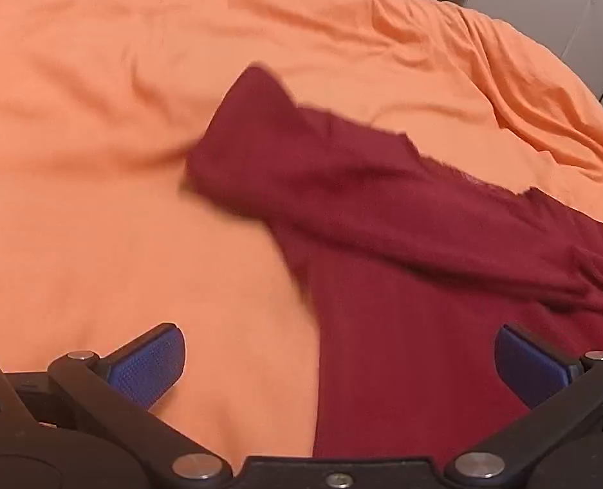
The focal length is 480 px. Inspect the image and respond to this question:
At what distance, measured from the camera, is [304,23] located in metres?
0.784

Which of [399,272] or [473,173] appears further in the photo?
[473,173]

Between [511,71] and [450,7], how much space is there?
0.208m

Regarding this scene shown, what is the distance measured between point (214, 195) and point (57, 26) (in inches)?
13.53

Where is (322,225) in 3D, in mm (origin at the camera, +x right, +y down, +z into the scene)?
(13, -11, 297)

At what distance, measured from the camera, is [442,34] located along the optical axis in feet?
2.710

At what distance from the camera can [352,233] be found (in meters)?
0.299

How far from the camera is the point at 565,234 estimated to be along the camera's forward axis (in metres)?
0.453

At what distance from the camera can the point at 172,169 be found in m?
0.340

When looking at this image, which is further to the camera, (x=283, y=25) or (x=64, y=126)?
(x=283, y=25)

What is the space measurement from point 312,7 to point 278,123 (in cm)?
56.7

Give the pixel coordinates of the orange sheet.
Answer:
(13, 129)

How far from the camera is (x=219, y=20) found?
0.663 meters

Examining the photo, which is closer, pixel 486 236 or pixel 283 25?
pixel 486 236

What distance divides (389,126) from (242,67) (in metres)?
0.189

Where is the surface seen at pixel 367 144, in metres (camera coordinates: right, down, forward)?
(0.060, -0.090, 0.427)

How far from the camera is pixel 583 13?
1482 mm

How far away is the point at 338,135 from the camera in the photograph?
16.68 inches
